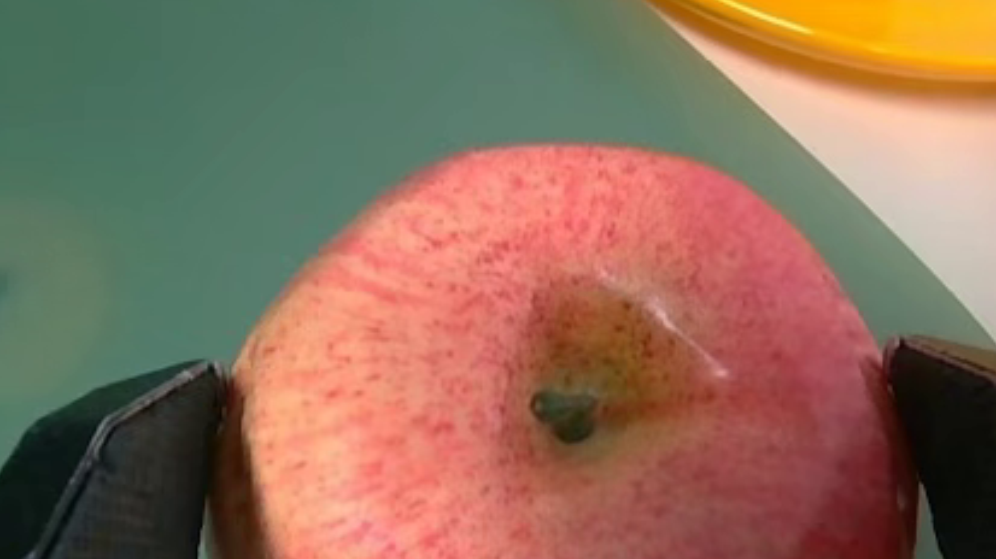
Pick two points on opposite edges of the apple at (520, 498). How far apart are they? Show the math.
Physical size ≈ 6.6 cm
Edges: (213, 498), (915, 498)
Apparent size = 915 − 213 = 702 px
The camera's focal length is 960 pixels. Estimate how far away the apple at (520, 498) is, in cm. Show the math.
Depth = focal length × physical size / apparent size = 960 × 6.6 / 702 = 9.0 cm
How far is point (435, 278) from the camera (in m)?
0.093
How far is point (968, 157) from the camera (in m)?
0.204
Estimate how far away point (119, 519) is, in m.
0.071
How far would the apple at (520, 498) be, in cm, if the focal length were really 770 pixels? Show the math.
Depth = focal length × physical size / apparent size = 770 × 6.6 / 702 = 7.2 cm
